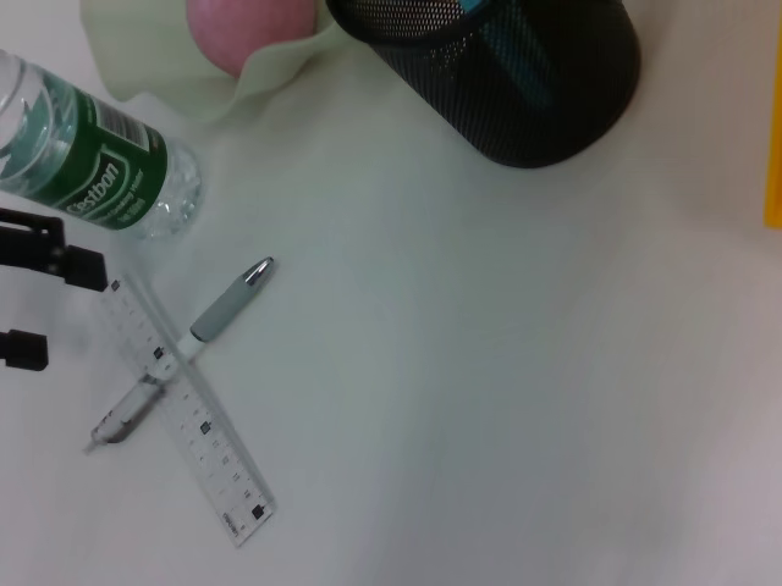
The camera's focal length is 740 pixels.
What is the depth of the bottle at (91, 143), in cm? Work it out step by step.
Real size ~ 5.5 cm
Edges: (62, 209), (109, 106)
Size in pixels = sqrt((109 - 62)**2 + (209 - 106)**2) = 113 px
Distance = focal length * real size / size in pixels = 740 * 5.5 / 113 = 36.0 cm
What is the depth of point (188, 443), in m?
0.366
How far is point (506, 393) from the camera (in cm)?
28.9
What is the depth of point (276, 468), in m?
0.337
